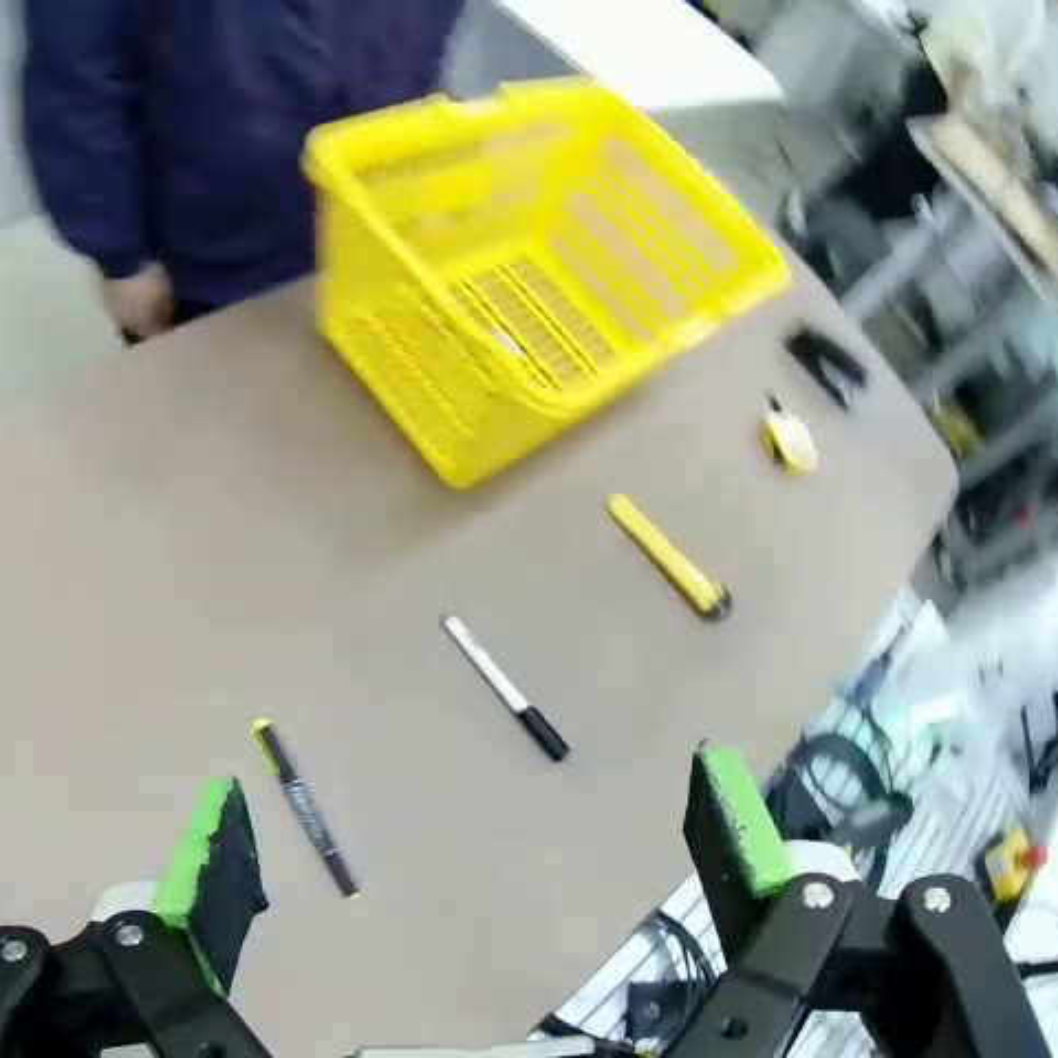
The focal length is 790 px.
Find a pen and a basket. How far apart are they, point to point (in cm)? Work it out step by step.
Pen: pixel (501, 684), depth ≈ 59.0 cm
Basket: pixel (525, 247), depth ≈ 77.8 cm
Offset in the image plane ≈ 42.1 cm
Depth offset = 77.8 − 59.0 = 18.8 cm
Distance = √(offset in the image plane² + depth offset²) = √(42.1² + 18.8²) = 46.1 cm
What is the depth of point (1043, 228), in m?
1.474
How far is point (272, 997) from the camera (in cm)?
45.9
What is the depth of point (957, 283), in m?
2.654
